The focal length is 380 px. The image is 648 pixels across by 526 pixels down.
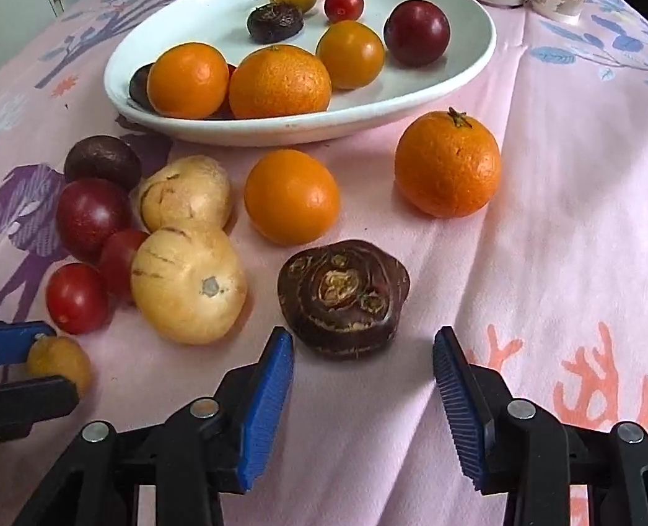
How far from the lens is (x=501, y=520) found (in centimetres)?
9.3

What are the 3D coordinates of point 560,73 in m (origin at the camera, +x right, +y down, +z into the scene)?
(0.164, -0.133, 0.205)

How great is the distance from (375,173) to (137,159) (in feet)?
0.39

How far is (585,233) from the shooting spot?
0.454 feet

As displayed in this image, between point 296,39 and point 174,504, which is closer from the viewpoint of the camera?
point 174,504

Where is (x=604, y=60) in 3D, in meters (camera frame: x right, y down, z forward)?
(0.222, -0.162, 0.212)

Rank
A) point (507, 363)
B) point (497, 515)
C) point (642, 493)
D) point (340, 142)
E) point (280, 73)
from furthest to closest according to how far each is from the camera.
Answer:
1. point (340, 142)
2. point (280, 73)
3. point (507, 363)
4. point (497, 515)
5. point (642, 493)

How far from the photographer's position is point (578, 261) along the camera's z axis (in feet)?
0.44

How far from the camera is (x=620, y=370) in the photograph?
11.0 centimetres

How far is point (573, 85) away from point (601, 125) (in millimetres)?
47

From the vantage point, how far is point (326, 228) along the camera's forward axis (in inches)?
5.61

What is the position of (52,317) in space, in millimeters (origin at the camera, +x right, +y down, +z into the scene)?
(-111, 24, 126)

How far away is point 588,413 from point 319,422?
9.5 cm

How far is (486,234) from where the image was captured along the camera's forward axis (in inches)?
5.76

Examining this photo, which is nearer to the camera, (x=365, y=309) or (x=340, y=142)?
(x=365, y=309)

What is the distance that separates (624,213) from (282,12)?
9.64 inches

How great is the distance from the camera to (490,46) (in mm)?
168

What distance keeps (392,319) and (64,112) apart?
0.967 feet

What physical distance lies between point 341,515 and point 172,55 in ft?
0.61

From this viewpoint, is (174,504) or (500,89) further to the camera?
(500,89)

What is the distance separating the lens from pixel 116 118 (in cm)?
21.9

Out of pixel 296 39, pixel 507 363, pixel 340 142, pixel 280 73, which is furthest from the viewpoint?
pixel 296 39

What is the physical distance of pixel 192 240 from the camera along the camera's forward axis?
0.380 feet
